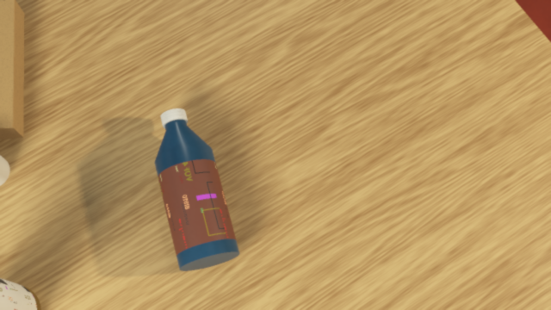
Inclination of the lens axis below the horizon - 72°
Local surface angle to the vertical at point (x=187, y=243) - 59°
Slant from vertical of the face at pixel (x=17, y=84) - 1°
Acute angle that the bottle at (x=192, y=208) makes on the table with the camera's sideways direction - 74°
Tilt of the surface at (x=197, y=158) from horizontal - 28°
